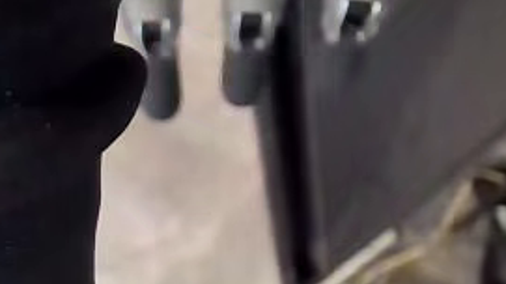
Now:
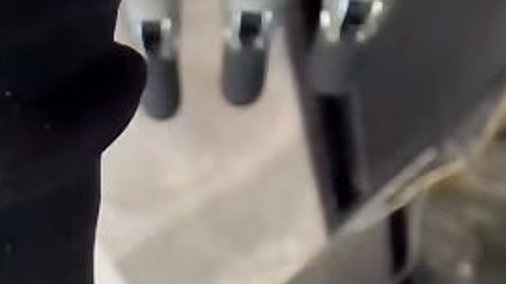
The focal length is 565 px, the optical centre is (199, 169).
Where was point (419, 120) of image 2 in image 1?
[376, 208]
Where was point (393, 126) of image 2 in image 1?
[351, 211]
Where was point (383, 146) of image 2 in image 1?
[342, 230]
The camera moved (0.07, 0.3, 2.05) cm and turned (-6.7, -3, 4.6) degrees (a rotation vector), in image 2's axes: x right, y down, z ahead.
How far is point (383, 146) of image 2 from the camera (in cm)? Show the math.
In image 1: (342, 230)
Lens distortion: small
Without the rotation = (342, 230) rotated by (6.7, 3, -4.6) degrees = (375, 151)
Shift in x = 375 - 383 = -8 px, too small to triangulate
Estimated depth: about 39.8 cm
